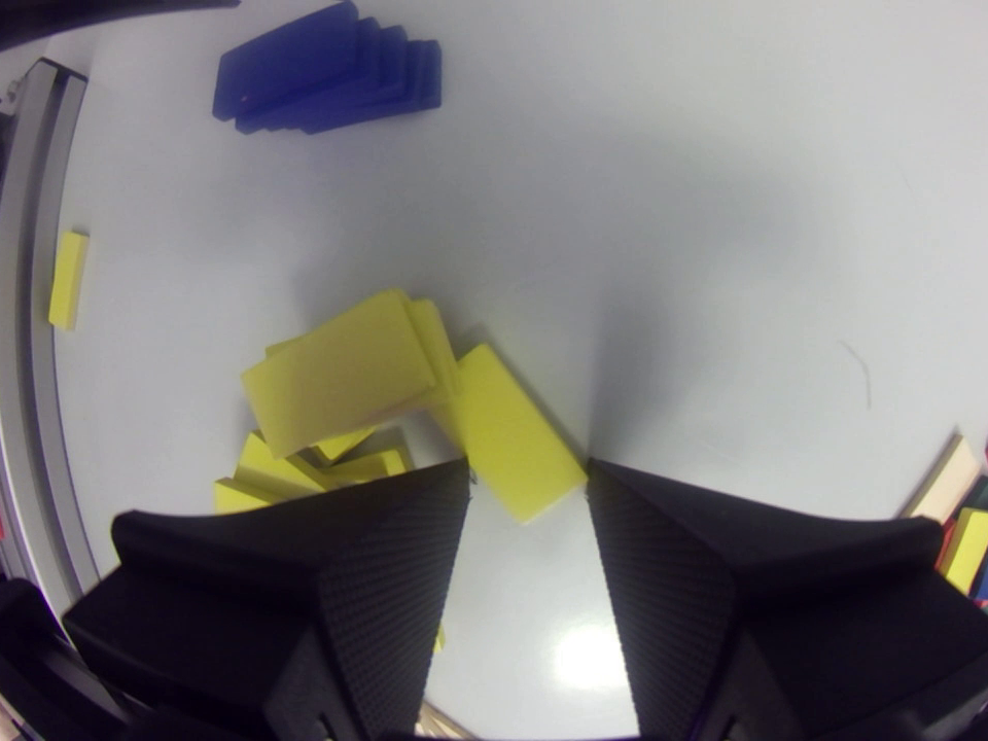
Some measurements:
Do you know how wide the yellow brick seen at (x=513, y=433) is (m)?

Roughly 0.022 m.

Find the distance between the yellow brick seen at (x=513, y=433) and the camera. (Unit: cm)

Estimated at 11.1 cm.

